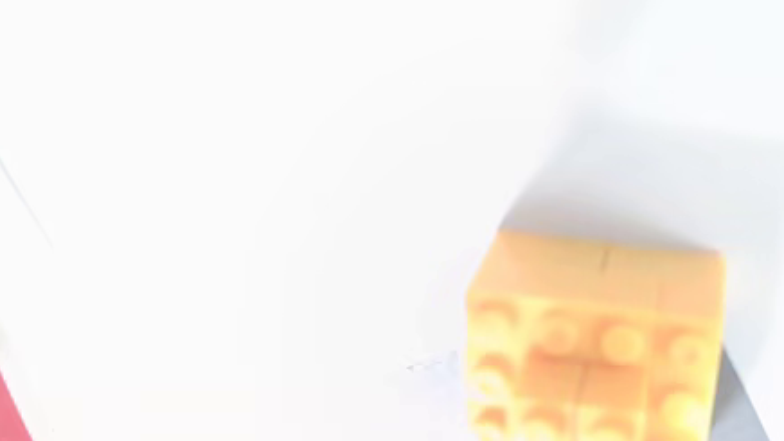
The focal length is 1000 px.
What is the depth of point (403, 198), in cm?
14.2
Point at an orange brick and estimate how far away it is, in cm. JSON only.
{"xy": [596, 373], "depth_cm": 12.3}
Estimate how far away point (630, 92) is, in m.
0.129
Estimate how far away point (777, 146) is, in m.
0.128
